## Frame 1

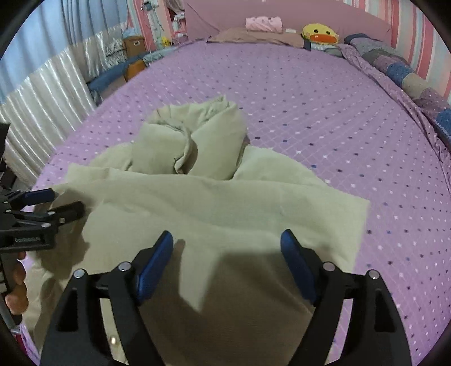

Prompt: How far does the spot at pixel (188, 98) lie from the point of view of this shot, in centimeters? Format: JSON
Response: {"answer_cm": 43.4}

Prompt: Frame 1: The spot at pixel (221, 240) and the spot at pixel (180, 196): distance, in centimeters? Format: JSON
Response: {"answer_cm": 5.4}

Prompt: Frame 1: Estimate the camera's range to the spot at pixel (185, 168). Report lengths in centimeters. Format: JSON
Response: {"answer_cm": 20.9}

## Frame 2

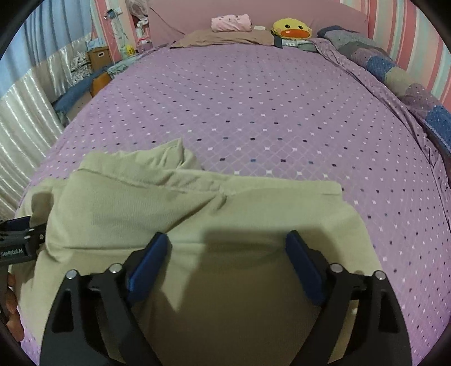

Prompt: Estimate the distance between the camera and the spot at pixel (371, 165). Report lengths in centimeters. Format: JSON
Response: {"answer_cm": 27.2}

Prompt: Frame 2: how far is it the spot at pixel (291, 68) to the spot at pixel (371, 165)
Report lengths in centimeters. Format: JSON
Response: {"answer_cm": 50.5}

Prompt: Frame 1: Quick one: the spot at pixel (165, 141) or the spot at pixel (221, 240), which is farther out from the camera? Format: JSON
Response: {"answer": "spot at pixel (165, 141)"}

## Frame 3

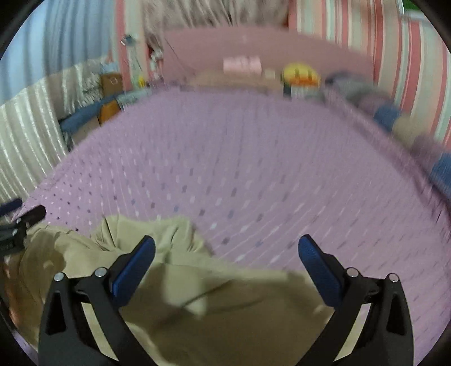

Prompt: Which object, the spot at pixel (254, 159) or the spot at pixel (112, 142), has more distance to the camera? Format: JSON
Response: {"answer": "spot at pixel (112, 142)"}

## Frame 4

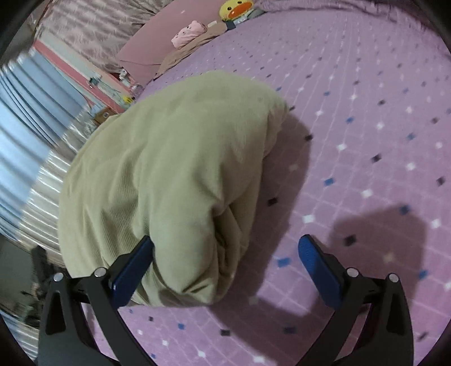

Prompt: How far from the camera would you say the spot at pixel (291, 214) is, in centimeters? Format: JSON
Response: {"answer_cm": 10.9}

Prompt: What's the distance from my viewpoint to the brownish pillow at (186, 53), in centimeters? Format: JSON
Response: {"answer_cm": 97.0}

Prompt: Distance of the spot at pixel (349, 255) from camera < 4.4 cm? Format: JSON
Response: {"answer": false}

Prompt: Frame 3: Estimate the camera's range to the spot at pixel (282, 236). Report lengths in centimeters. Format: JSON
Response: {"answer_cm": 27.3}

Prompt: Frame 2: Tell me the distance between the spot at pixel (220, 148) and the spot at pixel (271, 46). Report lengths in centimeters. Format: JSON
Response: {"answer_cm": 96.8}

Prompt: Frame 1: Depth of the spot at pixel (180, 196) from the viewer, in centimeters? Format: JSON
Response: {"answer_cm": 14.8}

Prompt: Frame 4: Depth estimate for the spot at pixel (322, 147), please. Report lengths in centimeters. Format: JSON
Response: {"answer_cm": 11.7}

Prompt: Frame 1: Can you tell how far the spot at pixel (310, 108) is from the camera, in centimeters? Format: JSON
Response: {"answer_cm": 36.5}

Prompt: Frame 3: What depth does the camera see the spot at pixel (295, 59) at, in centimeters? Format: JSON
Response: {"answer_cm": 106.2}

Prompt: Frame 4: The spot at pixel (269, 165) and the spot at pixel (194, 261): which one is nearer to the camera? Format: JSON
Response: {"answer": "spot at pixel (194, 261)"}

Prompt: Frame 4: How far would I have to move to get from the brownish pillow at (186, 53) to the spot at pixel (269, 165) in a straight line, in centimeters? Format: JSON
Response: {"answer_cm": 129.4}

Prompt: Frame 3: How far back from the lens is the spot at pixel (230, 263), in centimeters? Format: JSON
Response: {"answer_cm": 23.8}

